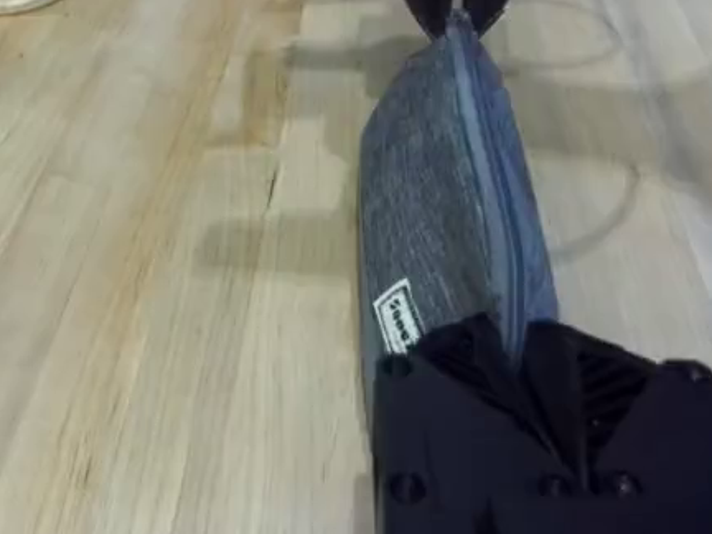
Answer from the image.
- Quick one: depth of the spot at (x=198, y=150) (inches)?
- Approximately 14.4 in.
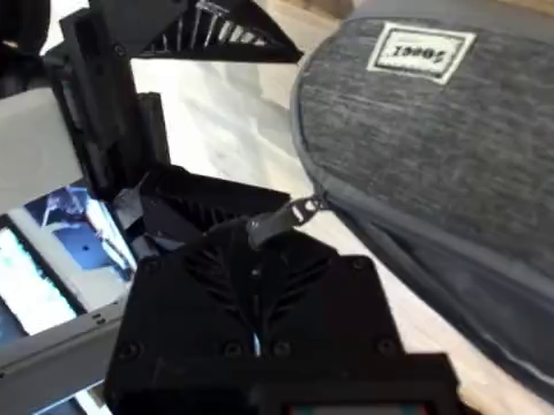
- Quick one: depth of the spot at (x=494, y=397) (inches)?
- Approximately 14.5 in.
